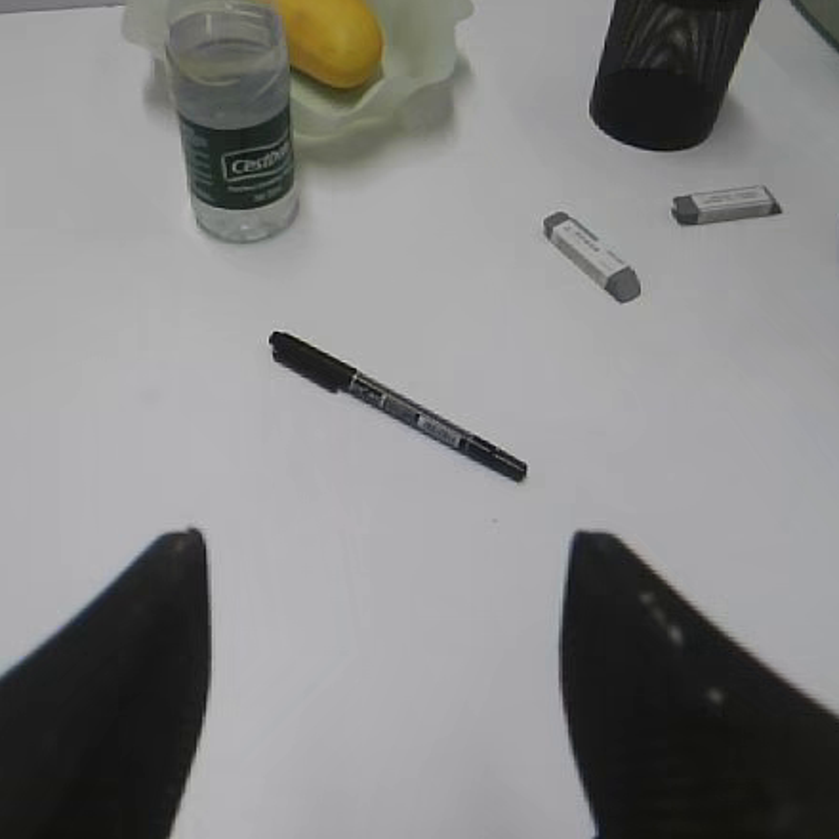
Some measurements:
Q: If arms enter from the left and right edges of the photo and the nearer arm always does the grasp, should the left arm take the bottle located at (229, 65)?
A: Yes
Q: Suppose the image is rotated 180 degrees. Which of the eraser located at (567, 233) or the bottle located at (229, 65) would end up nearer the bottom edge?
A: The bottle
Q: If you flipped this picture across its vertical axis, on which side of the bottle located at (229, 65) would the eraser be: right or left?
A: Left
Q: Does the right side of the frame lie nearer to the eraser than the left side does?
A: Yes
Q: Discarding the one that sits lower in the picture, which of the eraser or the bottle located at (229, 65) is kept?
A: The bottle
